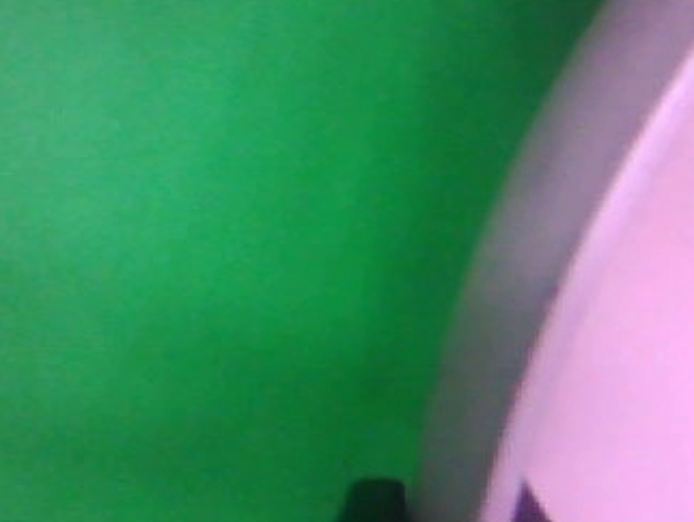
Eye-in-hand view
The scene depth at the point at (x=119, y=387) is 19.9cm.
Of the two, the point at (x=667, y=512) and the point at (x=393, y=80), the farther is the point at (x=393, y=80).
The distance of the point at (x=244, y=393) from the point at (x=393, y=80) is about 6.8cm.
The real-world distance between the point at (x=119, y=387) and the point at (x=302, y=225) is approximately 4.5cm.
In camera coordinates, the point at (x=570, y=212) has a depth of 8.6cm.
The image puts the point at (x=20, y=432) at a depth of 19.2cm.
